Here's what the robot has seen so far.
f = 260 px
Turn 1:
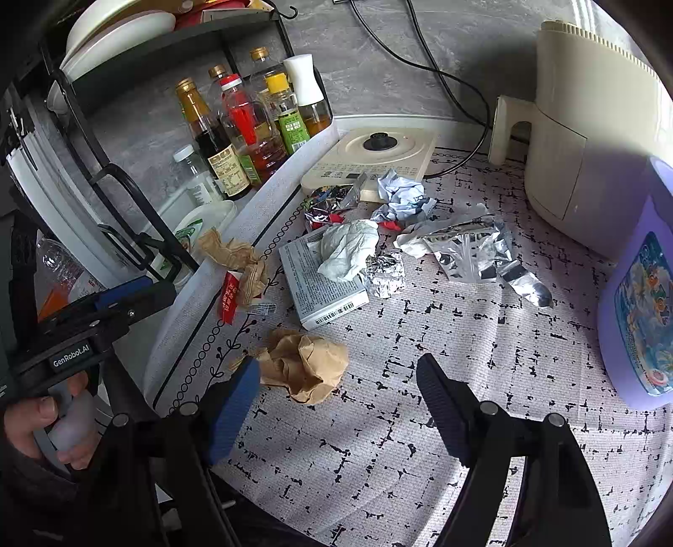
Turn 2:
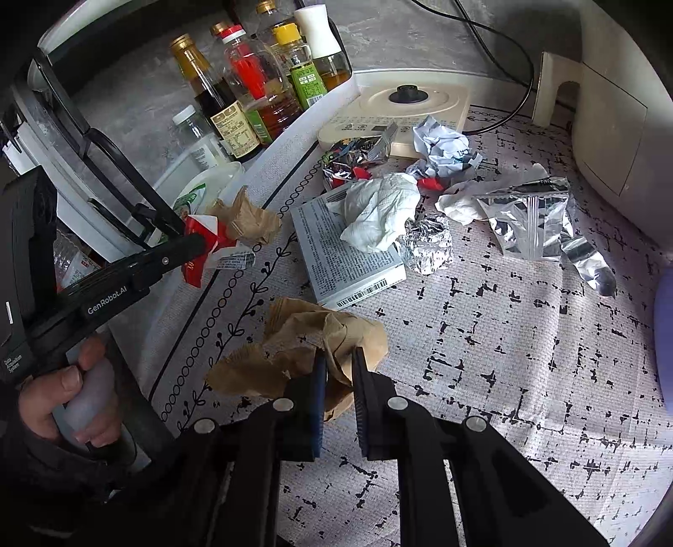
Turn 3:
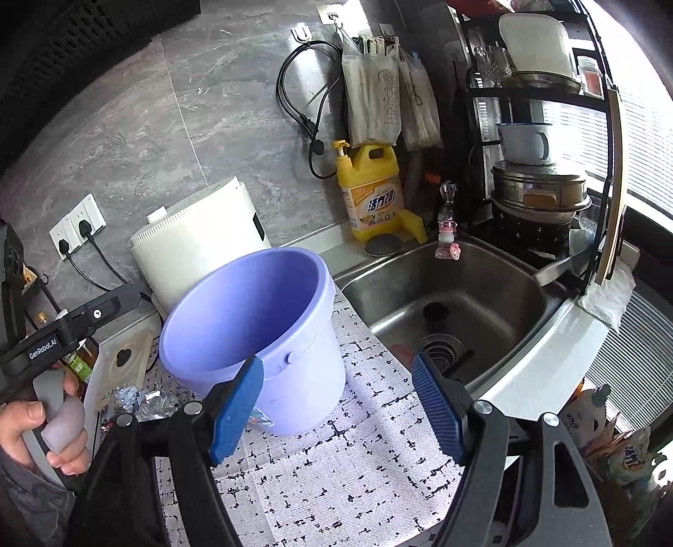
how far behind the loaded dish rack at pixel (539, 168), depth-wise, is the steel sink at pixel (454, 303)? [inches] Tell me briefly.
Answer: Around 9.1 in, I think.
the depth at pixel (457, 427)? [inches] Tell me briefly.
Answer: It's 2.6 in away.
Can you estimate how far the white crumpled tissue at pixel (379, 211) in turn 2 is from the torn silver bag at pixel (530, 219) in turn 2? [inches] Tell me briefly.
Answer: Straight line: 4.0 in.
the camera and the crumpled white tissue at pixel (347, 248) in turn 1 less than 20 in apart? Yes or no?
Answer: Yes
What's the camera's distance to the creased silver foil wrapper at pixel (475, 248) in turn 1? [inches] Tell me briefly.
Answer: That's 7.2 in.
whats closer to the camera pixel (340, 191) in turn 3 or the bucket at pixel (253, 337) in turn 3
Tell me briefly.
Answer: The nearer one is the bucket at pixel (253, 337) in turn 3.
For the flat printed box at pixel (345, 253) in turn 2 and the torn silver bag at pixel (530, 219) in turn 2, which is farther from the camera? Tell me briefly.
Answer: My answer is the flat printed box.
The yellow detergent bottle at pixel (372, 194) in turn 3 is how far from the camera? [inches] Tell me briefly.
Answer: About 20.9 in from the camera.
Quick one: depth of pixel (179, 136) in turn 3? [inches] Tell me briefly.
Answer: The camera is 15.1 in from pixel (179, 136) in turn 3.
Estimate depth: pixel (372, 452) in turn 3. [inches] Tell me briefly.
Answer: Approximately 9.3 in.
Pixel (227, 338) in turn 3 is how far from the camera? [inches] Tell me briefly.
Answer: Looks like 12.9 in.
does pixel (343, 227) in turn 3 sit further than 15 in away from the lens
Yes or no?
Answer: Yes
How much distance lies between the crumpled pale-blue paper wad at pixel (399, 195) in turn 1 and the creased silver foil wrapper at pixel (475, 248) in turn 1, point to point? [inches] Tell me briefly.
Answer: About 3.9 in apart.
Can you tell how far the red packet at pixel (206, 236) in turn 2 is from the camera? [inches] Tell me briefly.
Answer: 6.9 in or so.
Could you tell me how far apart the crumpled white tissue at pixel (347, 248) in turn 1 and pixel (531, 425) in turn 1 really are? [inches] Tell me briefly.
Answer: It's about 7.5 in.
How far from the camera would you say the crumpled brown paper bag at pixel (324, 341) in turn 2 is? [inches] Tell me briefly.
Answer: Depth: 4.8 in.
